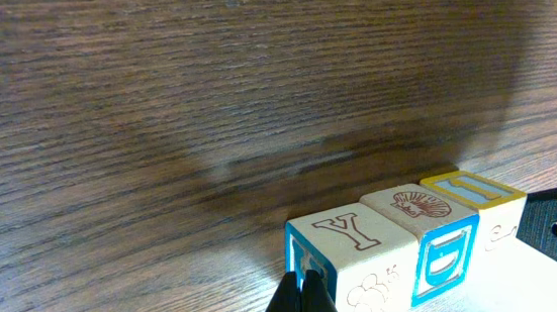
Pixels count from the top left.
Should the jaws be shifted right to match up with the yellow-framed cube at <475, 190>? Reply YES or NO.
YES

